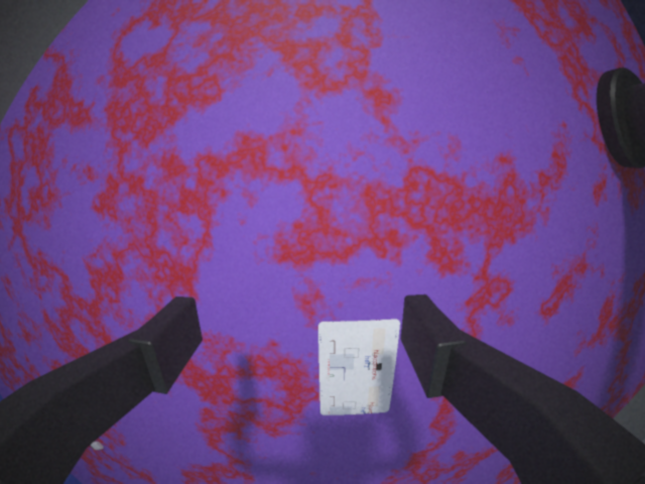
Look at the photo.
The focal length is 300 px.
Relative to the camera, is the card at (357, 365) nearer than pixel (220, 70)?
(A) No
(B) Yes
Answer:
(A) No
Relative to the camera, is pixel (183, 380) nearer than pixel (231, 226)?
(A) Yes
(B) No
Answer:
(B) No
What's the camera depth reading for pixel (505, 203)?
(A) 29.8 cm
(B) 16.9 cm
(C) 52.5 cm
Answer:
(B) 16.9 cm
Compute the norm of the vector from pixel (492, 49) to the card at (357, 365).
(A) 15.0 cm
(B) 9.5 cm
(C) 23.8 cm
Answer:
(C) 23.8 cm
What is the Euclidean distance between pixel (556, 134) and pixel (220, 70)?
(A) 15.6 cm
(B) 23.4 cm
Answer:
(B) 23.4 cm
